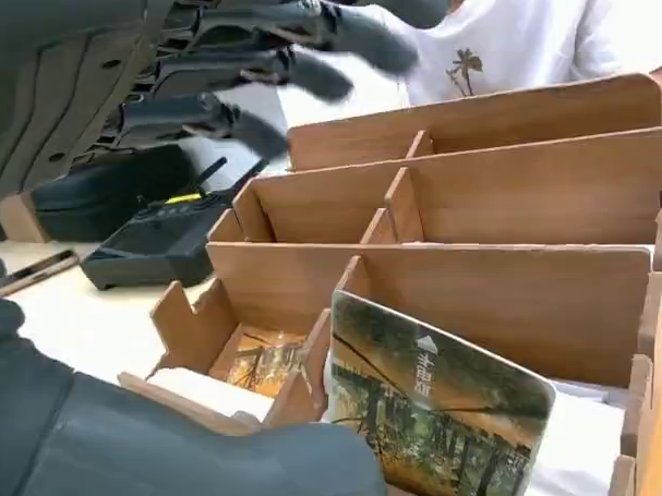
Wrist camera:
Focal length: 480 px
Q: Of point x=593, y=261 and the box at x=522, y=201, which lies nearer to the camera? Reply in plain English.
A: Pretty sure it's point x=593, y=261.
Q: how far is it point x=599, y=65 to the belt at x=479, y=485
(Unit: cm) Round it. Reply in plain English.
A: I can't see the belt here.
